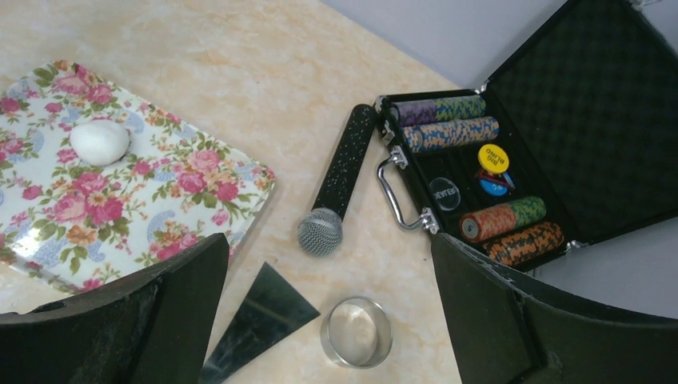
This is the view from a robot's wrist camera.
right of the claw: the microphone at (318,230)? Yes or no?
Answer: no
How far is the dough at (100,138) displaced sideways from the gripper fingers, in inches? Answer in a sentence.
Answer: The horizontal offset in the image from the tool tip to the dough at (100,138) is 10 inches left.
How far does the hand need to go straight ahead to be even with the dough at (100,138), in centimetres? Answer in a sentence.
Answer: The axial distance from the jaws to the dough at (100,138) is 20 centimetres.
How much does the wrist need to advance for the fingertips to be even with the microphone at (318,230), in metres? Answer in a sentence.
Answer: Along the tool axis, the microphone at (318,230) sits beyond the tool tip by 0.13 metres.
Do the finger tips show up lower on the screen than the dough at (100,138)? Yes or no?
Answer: Yes.
